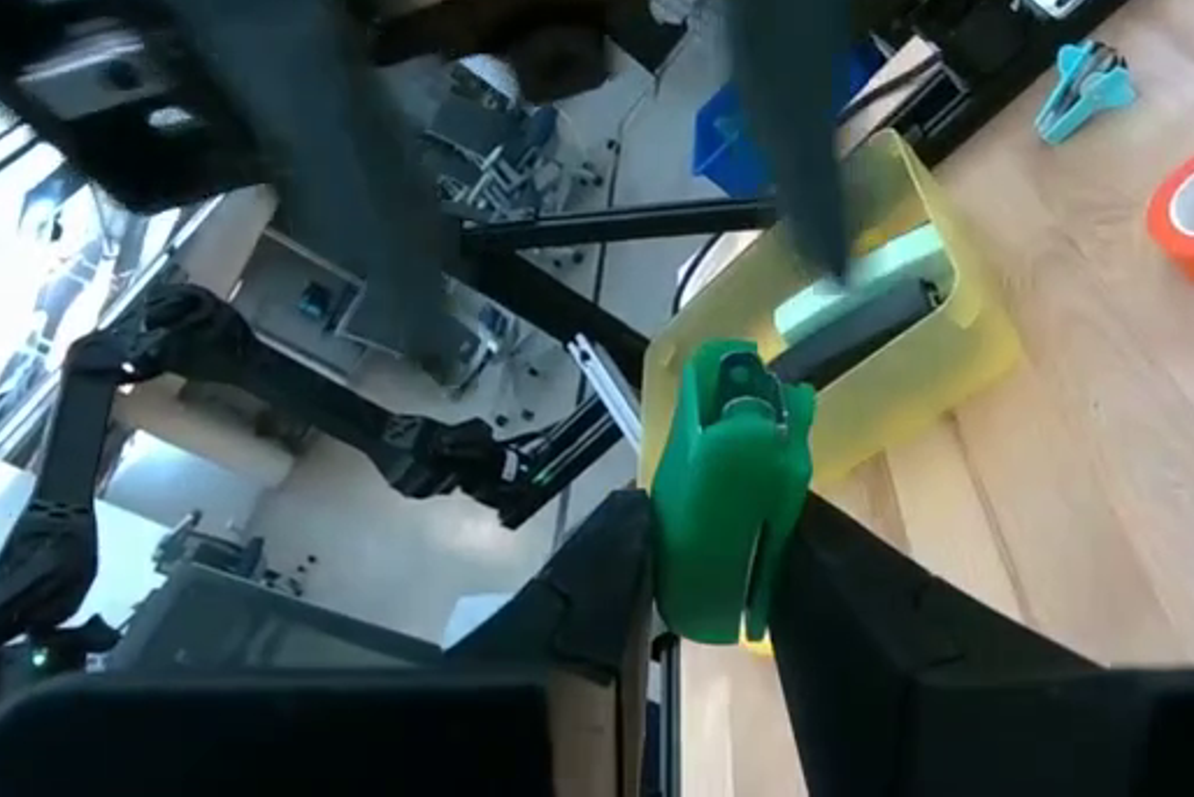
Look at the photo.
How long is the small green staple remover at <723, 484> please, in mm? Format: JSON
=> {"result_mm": 36}
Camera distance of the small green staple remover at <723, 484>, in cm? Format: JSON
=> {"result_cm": 8.5}
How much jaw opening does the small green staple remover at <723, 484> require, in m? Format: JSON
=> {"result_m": 0.018}
